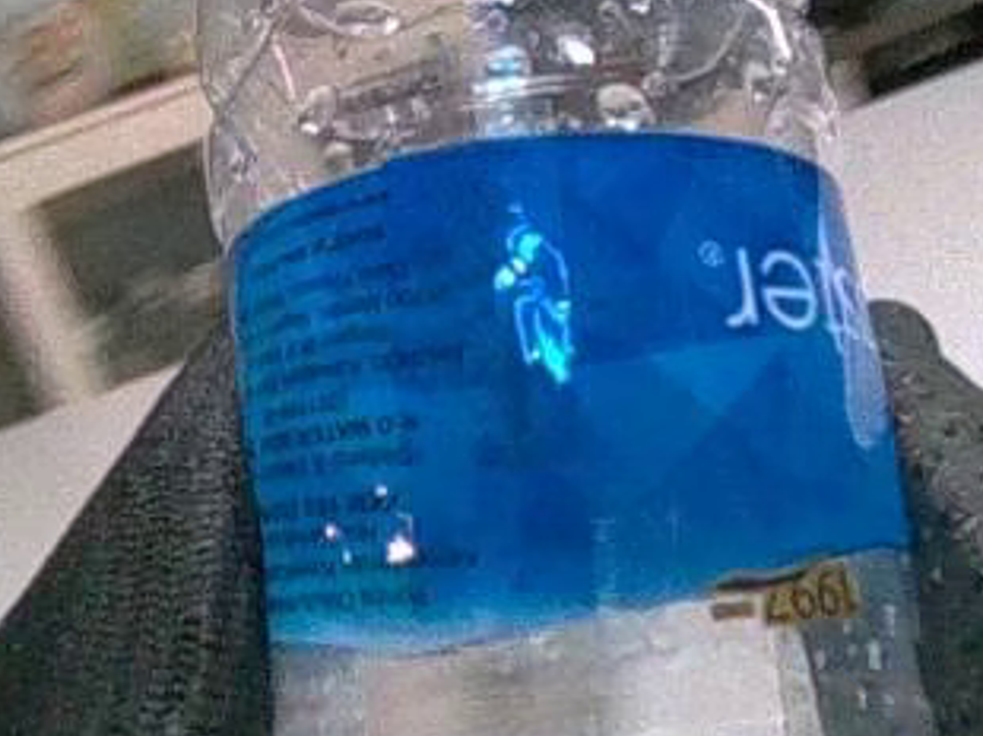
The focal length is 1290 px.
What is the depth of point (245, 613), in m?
0.07
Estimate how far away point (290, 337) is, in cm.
7.6
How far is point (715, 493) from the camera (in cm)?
7.0
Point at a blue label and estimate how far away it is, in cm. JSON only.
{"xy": [559, 375], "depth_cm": 6.9}
